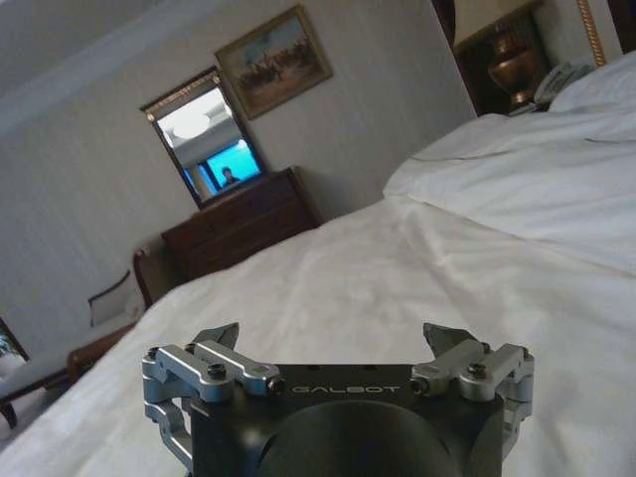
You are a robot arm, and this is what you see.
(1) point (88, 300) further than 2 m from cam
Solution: Yes
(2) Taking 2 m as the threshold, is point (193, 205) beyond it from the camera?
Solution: Yes
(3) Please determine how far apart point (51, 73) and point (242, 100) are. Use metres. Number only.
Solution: 1.58
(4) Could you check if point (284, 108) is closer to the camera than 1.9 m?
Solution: No
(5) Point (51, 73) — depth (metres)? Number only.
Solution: 3.19
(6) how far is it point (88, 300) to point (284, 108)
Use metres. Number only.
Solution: 2.60
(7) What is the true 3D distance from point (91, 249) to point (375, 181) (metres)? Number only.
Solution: 2.69
